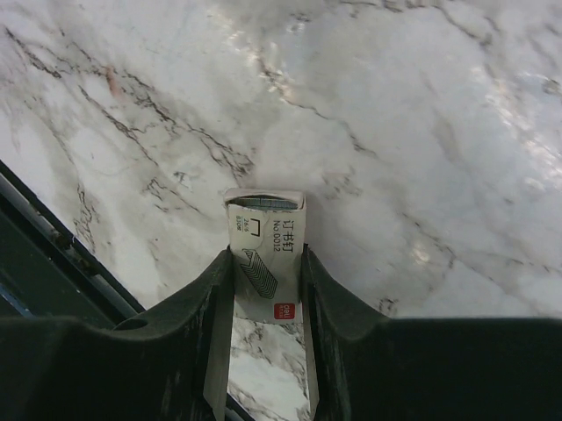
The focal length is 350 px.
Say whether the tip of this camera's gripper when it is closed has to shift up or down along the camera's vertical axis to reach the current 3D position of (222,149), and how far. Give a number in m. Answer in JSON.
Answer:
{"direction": "up", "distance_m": 0.046}

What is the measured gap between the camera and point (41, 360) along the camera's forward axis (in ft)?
0.104

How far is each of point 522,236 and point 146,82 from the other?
158 mm

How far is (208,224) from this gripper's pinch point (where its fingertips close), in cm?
3.5

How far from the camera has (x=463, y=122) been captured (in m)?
0.114

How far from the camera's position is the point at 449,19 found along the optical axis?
4.09 inches

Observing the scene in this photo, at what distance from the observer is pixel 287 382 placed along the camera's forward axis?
0.195 meters

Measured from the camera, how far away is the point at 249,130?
0.451ft

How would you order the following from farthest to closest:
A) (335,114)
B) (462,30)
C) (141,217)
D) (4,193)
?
1. (4,193)
2. (141,217)
3. (335,114)
4. (462,30)

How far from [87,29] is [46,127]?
57mm

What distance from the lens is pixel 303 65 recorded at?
122 millimetres

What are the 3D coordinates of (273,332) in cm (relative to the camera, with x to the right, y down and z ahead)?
(-0.5, 6.4, 18.1)

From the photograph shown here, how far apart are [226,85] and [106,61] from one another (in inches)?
2.17

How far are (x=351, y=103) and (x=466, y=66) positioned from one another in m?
0.037

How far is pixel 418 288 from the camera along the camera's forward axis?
145mm

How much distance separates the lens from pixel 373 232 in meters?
0.141

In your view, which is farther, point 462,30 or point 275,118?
point 275,118

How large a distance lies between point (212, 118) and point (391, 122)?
7.0 cm

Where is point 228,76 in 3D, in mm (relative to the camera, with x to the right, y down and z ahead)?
(-21, -52, 131)

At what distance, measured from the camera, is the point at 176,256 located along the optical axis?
17.8 centimetres

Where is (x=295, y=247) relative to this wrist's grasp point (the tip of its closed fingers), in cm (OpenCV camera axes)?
(1.1, -0.6, -1.9)

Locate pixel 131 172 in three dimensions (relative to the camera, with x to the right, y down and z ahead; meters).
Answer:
(-0.073, -0.019, 0.164)

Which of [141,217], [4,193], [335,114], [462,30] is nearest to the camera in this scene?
[462,30]

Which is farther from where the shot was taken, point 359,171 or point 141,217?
point 141,217

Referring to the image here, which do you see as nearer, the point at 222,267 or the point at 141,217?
the point at 222,267

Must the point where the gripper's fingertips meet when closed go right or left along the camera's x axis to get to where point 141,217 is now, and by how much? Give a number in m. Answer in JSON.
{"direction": "left", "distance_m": 0.066}

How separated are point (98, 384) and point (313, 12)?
0.118 metres
